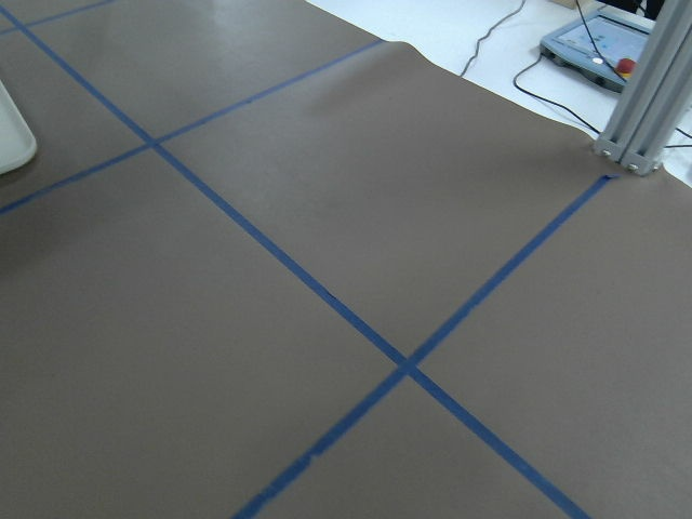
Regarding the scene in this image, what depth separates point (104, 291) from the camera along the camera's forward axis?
0.447 meters

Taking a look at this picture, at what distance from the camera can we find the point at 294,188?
21.44 inches

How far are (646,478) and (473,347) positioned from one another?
14.9 cm

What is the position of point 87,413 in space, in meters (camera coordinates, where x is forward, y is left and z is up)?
(0.372, 0.194, -0.116)

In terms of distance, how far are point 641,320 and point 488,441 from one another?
191 mm

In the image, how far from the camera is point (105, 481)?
0.340 m

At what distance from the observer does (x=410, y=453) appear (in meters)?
0.358

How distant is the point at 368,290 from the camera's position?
17.91 inches

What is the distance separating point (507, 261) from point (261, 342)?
24.5cm

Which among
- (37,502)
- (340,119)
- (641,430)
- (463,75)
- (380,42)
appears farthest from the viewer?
(463,75)

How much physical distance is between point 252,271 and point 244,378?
0.110 metres

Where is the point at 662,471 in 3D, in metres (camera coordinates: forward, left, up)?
(0.353, -0.224, -0.152)

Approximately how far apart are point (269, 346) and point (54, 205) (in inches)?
11.42

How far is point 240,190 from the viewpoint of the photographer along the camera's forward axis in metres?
0.540

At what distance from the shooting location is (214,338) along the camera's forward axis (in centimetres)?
41.7

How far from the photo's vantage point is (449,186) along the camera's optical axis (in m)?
0.553

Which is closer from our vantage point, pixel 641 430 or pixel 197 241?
pixel 641 430

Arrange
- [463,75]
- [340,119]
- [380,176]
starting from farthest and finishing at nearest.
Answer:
[463,75] → [340,119] → [380,176]

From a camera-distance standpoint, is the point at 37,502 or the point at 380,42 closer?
the point at 37,502

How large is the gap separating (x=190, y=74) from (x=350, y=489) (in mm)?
591

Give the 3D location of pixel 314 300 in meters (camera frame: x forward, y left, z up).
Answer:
(0.447, 0.030, -0.038)

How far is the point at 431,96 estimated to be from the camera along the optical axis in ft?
2.210

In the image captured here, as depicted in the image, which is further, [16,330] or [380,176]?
[380,176]
